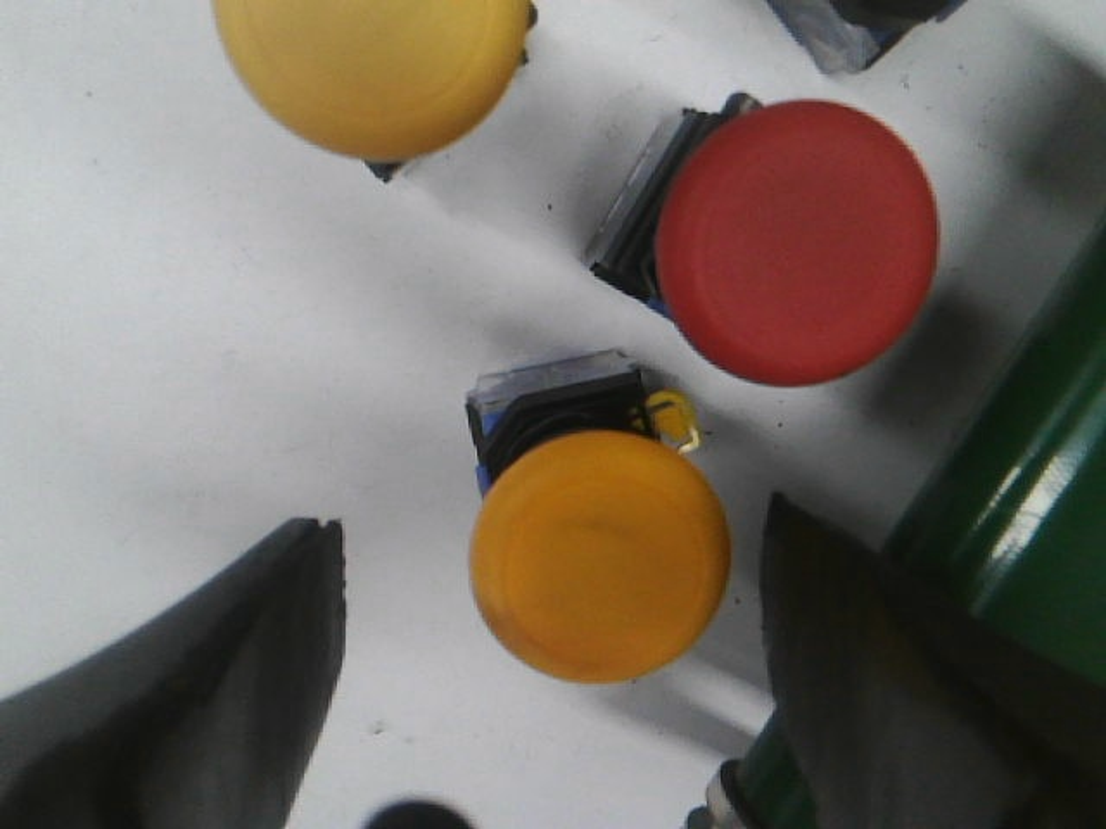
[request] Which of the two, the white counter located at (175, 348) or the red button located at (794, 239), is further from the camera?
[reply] The white counter is further.
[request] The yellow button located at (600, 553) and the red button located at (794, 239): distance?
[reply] About 0.051 m apart.
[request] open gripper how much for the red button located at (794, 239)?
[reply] Close to 0.039 m.
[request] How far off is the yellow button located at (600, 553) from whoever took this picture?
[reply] 0.121 m from the camera.
